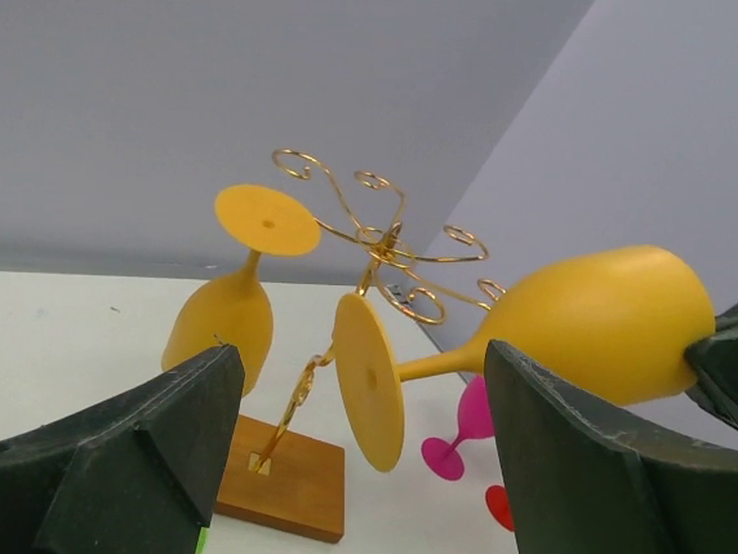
Operator: How far does the surface at [378, 151] lie from the point of view of this shot?
Robot: I'd estimate 87.3 centimeters.
Operator: Estimate the camera's range to the surface at [249, 446].
Robot: Its depth is about 57.5 centimeters.
Operator: For this image, determine the depth of the surface at [621, 490].
Robot: 6.1 centimeters.
Operator: Camera-to-surface at [356, 304] range?
Robot: Depth: 21.1 centimeters.
Operator: Can you tell how far the surface at [721, 457] is from the camera?
Robot: Estimated at 6.2 centimeters.
Operator: Please report the distance between the lens and the surface at [201, 51].
Robot: The camera is 61.5 centimeters from the surface at [201, 51].
